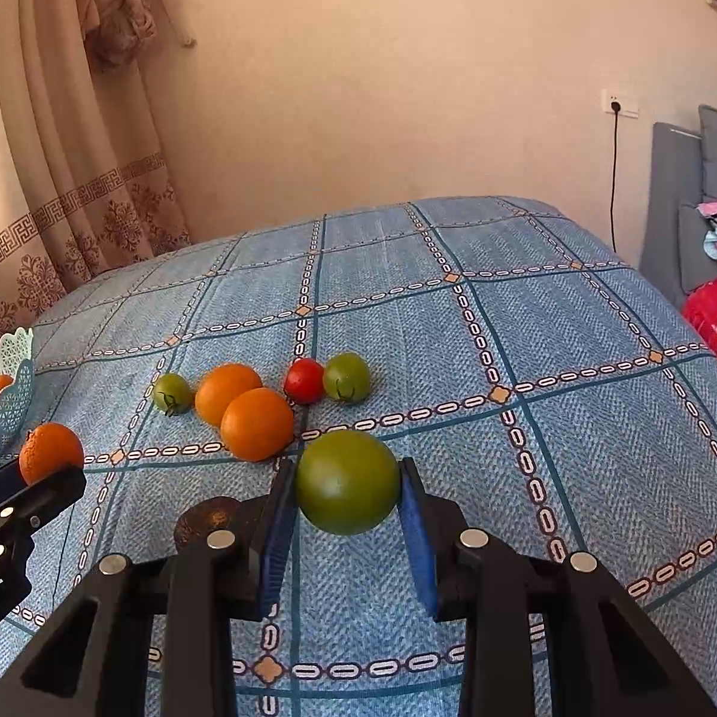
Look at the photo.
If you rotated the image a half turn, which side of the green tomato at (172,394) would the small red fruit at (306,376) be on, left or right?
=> left
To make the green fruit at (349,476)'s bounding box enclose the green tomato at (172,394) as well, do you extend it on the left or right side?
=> left
